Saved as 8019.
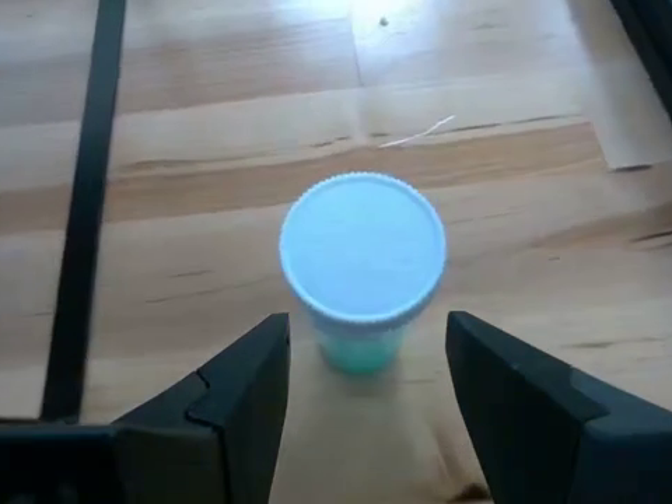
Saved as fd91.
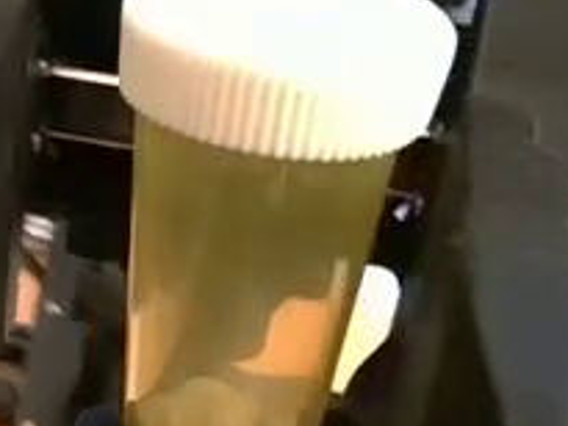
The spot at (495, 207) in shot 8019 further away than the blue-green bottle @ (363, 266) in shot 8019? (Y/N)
Y
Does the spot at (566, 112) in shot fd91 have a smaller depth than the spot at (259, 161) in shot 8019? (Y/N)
Y
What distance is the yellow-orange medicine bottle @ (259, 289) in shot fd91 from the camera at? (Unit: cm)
approx. 8.1 cm
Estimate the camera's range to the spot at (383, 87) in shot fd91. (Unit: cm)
approx. 7.4 cm
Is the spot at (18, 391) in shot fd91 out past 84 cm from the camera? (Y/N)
N
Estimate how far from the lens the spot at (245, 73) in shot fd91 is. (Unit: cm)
approx. 7.1 cm
